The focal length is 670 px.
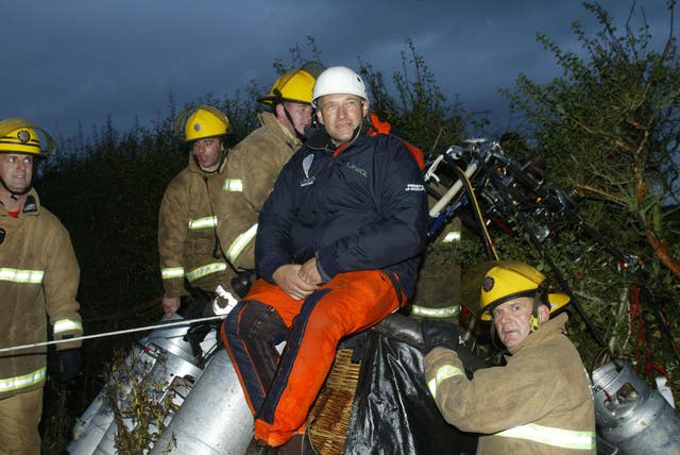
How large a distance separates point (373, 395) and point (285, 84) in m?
2.65

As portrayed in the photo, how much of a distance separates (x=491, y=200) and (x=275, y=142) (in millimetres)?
1572

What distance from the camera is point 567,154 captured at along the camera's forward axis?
450 cm

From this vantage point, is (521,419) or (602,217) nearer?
(521,419)

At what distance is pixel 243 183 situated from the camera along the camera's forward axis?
4582mm

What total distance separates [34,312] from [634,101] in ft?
13.6

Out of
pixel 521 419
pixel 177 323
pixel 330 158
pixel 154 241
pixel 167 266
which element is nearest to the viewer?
pixel 521 419

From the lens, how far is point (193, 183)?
5777 mm

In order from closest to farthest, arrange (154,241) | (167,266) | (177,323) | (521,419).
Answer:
1. (521,419)
2. (177,323)
3. (167,266)
4. (154,241)

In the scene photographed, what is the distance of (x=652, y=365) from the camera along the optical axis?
3969mm

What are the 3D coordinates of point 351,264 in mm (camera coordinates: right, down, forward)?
(53, 176, 3215)

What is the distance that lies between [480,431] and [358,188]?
133 centimetres

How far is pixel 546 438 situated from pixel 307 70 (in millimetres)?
3298

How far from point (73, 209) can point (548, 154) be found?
7.12 metres

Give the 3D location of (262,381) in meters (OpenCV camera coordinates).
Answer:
(-0.36, 0.72, 3.14)

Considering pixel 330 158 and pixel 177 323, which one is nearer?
pixel 330 158

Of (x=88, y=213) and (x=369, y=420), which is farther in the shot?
(x=88, y=213)

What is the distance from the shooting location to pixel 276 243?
3.64 metres

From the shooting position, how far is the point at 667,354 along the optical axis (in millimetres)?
4043

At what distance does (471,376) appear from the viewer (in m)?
3.16

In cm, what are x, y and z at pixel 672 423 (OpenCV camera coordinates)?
(169, 100, 342)

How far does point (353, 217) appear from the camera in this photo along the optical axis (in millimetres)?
3418

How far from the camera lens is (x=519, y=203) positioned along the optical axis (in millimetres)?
4109
